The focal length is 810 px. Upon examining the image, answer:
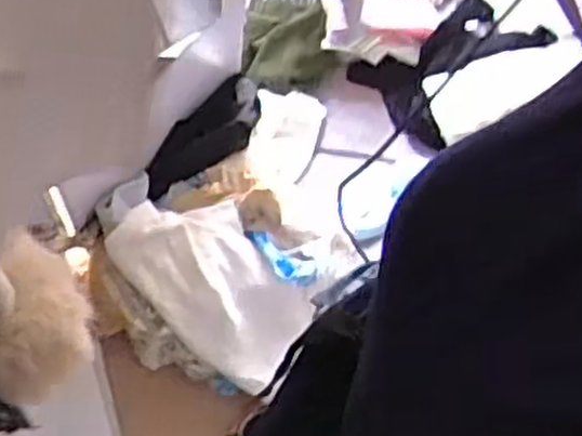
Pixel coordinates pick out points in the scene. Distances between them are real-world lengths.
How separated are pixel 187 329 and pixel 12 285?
770mm

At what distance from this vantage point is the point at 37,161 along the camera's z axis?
507 millimetres

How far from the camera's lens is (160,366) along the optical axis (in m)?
1.472

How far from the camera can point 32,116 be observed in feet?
1.586

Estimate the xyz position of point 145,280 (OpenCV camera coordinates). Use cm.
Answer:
(-24.7, 10.6, 136.6)

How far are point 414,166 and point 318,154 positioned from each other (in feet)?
0.660

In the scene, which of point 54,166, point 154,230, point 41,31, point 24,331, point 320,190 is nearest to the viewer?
point 41,31

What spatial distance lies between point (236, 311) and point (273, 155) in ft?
1.202

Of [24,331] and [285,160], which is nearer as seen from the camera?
[24,331]

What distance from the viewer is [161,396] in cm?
145.5

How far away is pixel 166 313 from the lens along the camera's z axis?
137.4cm

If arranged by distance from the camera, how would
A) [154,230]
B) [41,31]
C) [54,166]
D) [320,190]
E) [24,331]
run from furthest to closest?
[320,190], [154,230], [24,331], [54,166], [41,31]

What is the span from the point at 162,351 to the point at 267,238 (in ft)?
0.907

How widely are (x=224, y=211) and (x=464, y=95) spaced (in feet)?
2.050

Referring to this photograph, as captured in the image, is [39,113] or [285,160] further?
[285,160]

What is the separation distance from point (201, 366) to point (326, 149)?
52.7 centimetres

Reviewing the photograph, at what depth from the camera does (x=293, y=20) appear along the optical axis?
170.0cm

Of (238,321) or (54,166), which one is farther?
(238,321)

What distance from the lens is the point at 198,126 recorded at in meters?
1.493

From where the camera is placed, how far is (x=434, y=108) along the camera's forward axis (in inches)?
68.51

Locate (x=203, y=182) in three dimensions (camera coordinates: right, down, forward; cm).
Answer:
(-15.9, -6.5, 147.0)

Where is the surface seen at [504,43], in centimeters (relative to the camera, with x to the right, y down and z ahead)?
(46.9, -38.3, 178.2)

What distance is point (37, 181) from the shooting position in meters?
0.520
